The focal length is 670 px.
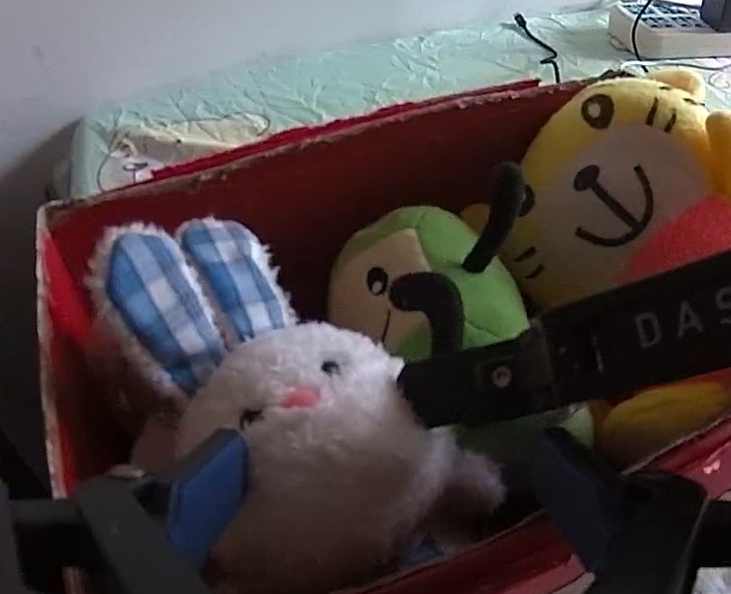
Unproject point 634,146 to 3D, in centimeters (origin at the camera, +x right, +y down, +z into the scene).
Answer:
(11.0, -6.2, 25.7)

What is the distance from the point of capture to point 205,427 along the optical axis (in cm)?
16.3

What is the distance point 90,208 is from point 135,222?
0.066 ft

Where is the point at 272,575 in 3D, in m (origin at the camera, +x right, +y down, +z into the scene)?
(-0.023, 0.067, 0.151)

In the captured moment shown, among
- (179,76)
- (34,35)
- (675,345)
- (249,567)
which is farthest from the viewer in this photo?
(179,76)

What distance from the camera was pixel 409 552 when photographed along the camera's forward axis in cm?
16.0

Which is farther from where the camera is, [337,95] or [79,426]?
[337,95]

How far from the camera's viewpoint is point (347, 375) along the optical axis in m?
0.171

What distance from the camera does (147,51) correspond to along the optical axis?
0.609m

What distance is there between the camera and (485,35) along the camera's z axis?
2.281ft

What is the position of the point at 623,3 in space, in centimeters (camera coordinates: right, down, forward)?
(29.4, -33.7, 68.0)

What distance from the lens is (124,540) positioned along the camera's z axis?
81 millimetres

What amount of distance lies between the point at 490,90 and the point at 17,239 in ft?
1.890

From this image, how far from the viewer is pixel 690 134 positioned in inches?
9.74

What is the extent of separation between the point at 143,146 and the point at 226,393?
1.436ft

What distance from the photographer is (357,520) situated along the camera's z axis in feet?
0.501

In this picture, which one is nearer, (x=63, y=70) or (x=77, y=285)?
(x=77, y=285)

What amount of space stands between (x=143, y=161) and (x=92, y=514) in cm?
48.9

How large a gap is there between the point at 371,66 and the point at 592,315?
568 millimetres

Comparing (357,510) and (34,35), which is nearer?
(357,510)

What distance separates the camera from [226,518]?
126mm

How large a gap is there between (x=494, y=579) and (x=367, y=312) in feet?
0.367

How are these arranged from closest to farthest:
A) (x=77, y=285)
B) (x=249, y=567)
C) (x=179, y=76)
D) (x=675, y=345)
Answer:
(x=675, y=345) → (x=249, y=567) → (x=77, y=285) → (x=179, y=76)
